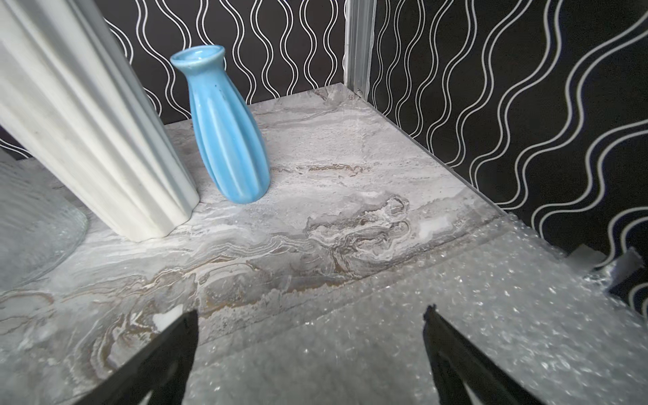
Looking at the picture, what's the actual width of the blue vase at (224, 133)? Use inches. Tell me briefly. From the image, the width of the blue vase at (224, 133) is estimated at 1.9 inches.
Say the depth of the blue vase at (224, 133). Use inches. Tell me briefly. From the viewpoint of this photo, the blue vase at (224, 133) is 7.1 inches away.
